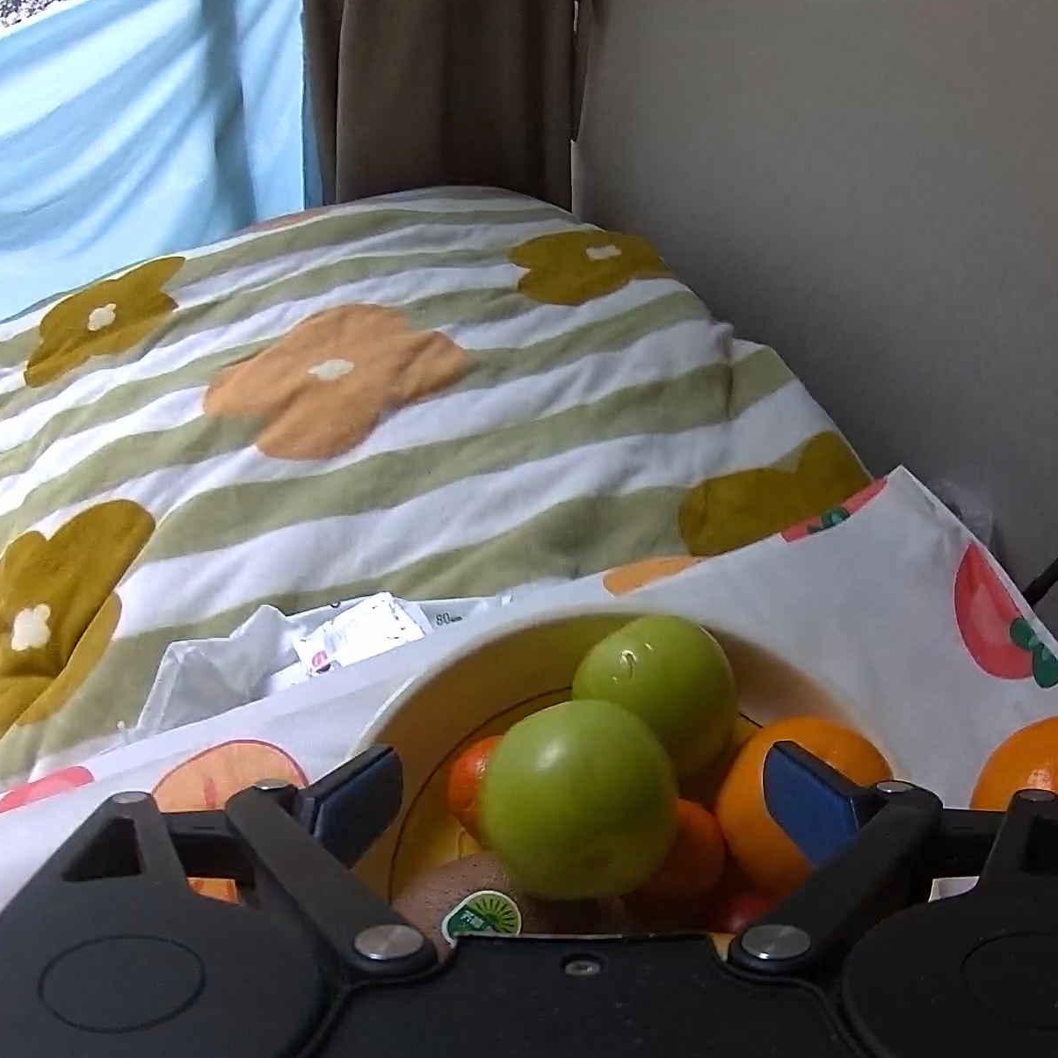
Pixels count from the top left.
Question: Before I do anything, I need to know how wide the green fruit at (579, 798) is. Measure in inches. Round it. Number only.
Answer: 2

Question: How far away from the viewer does the green fruit at (579, 798) sit in inches? Round it. Number only.
Answer: 6

Question: Estimate depth: the bowl at (455, 670). Measure in inches. Round it. Number only.
Answer: 8

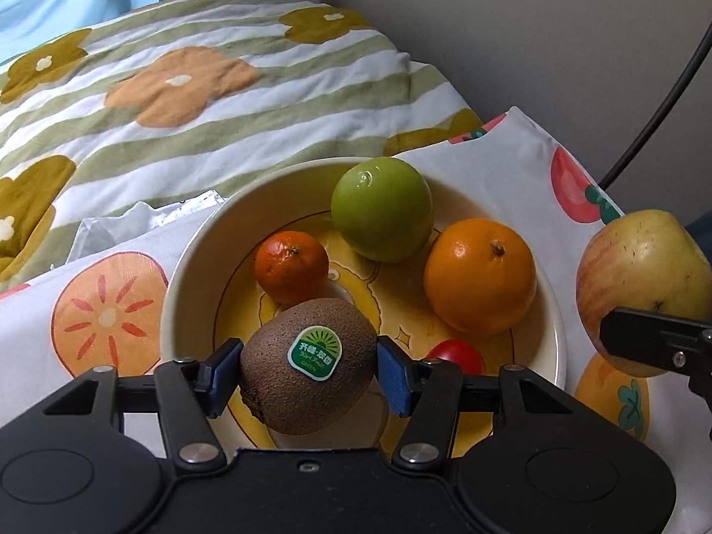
Question: Before I do anything, I need to know how wide the brown kiwi at (308, 367) is. Measure in inches. Round it. Number only.
Answer: 2

Question: How far away from the viewer does the small mandarin at (291, 267) sit in inches? Round it. Number only.
Answer: 7

Question: Estimate depth: the green apple at (382, 209). Measure in inches. Round it. Number only.
Answer: 7

